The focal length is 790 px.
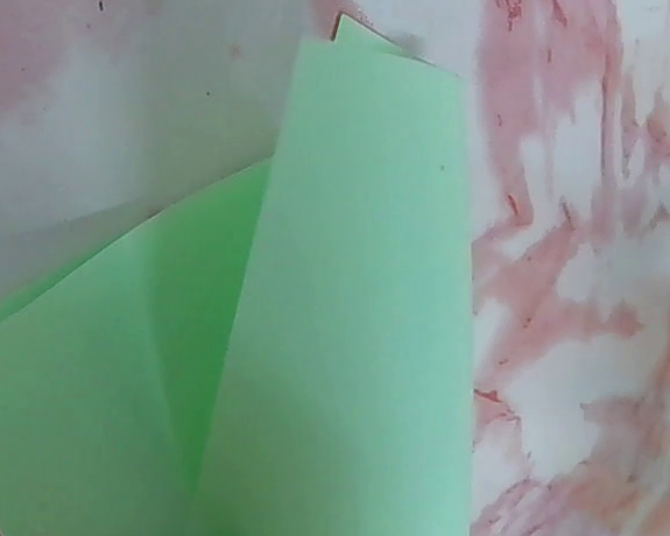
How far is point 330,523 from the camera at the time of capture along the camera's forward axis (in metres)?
0.10

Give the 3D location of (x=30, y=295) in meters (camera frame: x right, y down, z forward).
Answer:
(-0.029, 0.003, 0.072)

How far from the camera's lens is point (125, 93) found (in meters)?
0.08

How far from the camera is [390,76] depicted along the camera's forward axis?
0.10 m

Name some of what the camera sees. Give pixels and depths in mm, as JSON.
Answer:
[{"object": "pale green folded paper plane", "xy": [348, 305], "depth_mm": 98}]

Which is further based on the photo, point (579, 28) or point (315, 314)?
point (579, 28)

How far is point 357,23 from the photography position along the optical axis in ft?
0.32

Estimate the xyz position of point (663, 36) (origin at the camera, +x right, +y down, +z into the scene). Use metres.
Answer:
(0.082, -0.054, 0.174)

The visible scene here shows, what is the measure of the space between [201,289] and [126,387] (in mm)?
13

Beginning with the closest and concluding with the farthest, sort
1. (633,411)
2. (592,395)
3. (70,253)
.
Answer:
(70,253) < (592,395) < (633,411)

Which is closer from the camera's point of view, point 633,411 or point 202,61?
point 202,61

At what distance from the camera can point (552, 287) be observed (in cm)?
14.6

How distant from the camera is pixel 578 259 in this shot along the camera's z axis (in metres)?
0.15

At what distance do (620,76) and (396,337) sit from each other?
89 mm

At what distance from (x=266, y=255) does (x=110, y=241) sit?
0.02m

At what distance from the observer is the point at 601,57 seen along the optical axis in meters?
0.15

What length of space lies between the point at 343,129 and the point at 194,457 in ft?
0.14

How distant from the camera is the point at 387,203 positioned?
0.328 feet
